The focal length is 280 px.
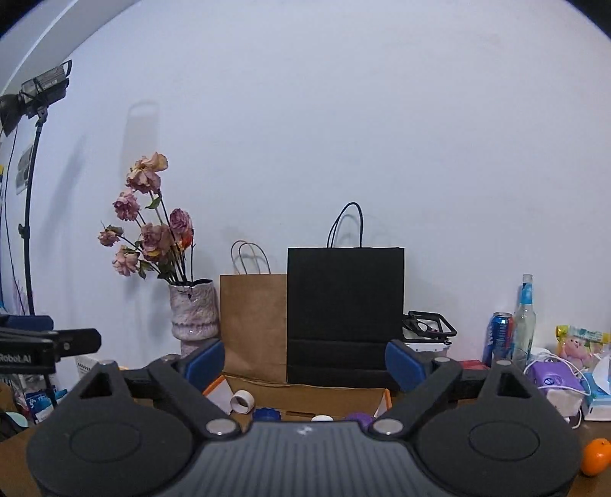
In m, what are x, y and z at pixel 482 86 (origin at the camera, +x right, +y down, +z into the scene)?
(0.488, -0.525, 0.545)

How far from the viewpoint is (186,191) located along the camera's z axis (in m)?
0.793

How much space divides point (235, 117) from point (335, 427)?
0.867 m

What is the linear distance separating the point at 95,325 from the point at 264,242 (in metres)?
0.899

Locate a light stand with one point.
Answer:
[28, 190]

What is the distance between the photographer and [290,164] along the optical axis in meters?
0.706

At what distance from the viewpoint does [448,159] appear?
0.605m

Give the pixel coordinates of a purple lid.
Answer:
[359,417]

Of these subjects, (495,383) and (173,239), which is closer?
(495,383)

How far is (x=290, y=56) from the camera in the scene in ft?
2.190

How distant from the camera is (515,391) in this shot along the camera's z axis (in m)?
0.066

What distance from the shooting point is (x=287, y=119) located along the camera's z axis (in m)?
0.694

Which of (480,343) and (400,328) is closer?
(400,328)

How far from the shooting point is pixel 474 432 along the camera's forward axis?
0.157 feet

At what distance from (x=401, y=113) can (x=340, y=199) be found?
0.945 ft

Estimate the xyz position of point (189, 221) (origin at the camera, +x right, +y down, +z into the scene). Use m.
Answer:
(-0.266, -0.124, 0.603)

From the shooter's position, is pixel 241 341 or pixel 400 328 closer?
pixel 400 328

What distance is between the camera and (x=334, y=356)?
609 millimetres

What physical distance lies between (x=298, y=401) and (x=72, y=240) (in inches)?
48.48
